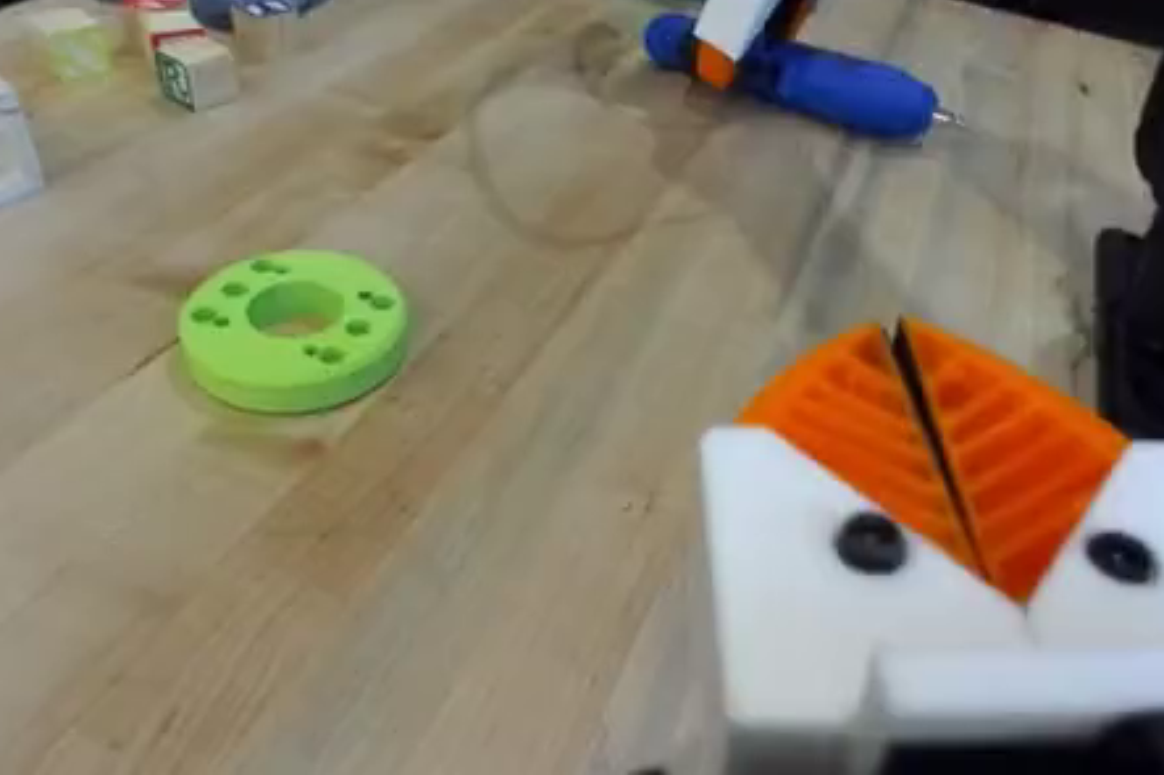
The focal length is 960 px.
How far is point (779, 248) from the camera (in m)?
0.519
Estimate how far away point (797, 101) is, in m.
0.641
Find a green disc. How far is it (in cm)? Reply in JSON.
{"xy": [292, 319], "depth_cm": 41.2}
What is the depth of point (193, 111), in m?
0.549
